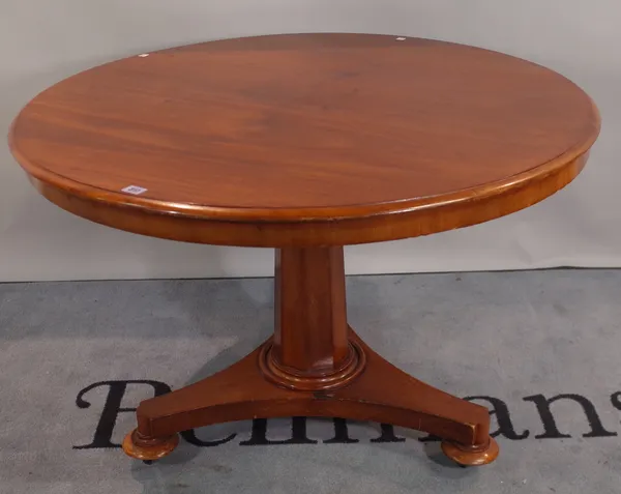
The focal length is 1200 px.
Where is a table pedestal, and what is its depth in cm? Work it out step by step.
Location: (313, 374)
Opposite edges: (142, 402), (486, 411)
Size in the image = sqrt((486 - 142)**2 + (411 - 402)**2) = 344 px
True size ~ 72.0 cm
Depth = focal length * true size / size in the image = 1200 * 72.0 / 344 = 251.2 cm
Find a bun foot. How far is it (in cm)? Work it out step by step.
Location: (471, 453)
Opposite edges: (442, 451), (497, 454)
Size in the image = sqrt((497 - 442)**2 + (454 - 451)**2) = 55 px
True size ~ 11.2 cm
Depth = focal length * true size / size in the image = 1200 * 11.2 / 55 = 244.4 cm
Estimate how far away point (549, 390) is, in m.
2.684
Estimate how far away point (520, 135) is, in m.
2.077
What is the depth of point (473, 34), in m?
2.959
